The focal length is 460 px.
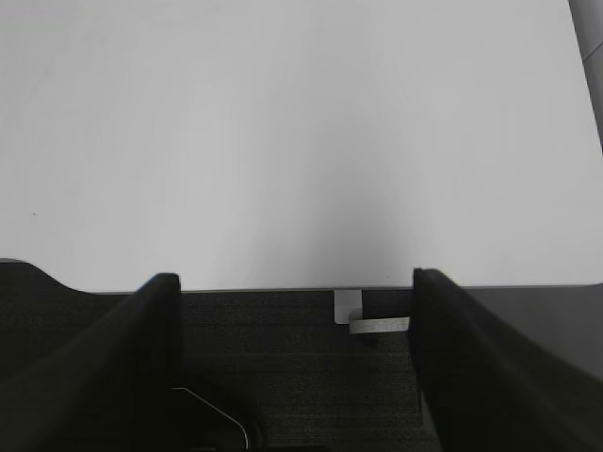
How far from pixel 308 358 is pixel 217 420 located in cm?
25.6

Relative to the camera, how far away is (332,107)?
0.36m

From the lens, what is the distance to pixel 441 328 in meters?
0.10

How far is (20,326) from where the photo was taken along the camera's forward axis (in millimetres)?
1029

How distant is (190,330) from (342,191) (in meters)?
0.78

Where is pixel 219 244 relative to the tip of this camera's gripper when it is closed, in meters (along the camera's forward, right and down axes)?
(0.208, -0.059, 0.000)

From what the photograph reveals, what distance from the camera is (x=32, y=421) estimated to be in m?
0.06

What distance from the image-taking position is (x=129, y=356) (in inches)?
3.37

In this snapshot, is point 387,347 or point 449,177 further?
point 387,347

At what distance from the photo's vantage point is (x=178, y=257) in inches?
12.82

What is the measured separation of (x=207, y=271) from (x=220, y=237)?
25mm

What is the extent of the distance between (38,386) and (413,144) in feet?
1.05

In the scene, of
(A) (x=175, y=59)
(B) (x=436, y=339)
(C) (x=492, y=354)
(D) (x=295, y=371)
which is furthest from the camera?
(D) (x=295, y=371)

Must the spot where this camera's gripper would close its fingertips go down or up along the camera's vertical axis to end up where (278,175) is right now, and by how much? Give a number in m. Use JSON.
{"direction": "up", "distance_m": 0.050}

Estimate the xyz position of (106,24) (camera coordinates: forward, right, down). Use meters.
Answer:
(0.375, -0.158, -0.148)

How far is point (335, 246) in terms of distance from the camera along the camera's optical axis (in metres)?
0.33

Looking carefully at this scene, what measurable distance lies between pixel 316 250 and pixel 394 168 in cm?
8.7

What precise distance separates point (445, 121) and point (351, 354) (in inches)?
29.65

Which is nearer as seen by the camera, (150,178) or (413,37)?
(150,178)

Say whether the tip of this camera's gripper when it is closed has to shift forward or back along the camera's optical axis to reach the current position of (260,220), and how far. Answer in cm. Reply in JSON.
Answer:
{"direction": "forward", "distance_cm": 21.4}

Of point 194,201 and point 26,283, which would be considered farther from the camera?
point 26,283

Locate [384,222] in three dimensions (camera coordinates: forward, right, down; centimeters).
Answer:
(33.8, 5.9, 1.0)

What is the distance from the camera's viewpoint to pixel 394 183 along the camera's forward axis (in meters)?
0.35

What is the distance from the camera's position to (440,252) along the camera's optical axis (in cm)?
33.4

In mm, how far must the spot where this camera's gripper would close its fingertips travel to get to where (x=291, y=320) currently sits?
929

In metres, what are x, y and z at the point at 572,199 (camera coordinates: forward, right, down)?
(0.348, 0.201, -0.007)

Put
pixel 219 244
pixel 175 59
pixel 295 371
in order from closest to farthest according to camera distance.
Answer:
pixel 219 244 → pixel 175 59 → pixel 295 371
